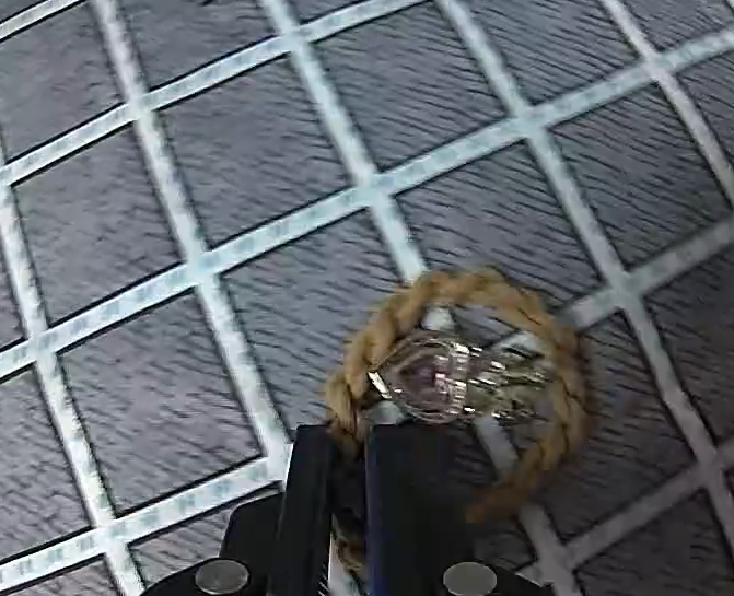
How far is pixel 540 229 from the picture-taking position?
136 mm

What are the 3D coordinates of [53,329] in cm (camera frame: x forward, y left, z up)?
(13.1, 6.6, -0.7)

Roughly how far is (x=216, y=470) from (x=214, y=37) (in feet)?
0.317

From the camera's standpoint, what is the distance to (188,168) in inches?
5.46

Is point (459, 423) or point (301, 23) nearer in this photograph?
point (459, 423)

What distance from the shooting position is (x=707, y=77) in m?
0.145

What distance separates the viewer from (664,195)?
0.453ft

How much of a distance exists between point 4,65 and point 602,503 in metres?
0.171

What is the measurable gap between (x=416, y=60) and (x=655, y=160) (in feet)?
0.192

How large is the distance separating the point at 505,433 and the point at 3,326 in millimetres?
107

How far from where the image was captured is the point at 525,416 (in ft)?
0.414

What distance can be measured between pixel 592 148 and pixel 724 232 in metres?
0.036

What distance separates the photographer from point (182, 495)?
0.405 feet

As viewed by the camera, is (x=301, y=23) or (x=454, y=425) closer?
(x=454, y=425)

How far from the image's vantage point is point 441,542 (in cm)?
8.5

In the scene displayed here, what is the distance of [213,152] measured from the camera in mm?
140

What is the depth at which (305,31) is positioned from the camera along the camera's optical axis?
14.7 cm

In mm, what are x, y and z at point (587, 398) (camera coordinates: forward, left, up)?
(128, -44, -20)

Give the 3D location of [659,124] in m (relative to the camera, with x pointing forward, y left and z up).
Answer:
(0.142, -0.068, 0.040)

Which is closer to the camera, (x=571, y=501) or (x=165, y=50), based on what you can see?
(x=571, y=501)

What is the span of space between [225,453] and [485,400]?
0.051 m
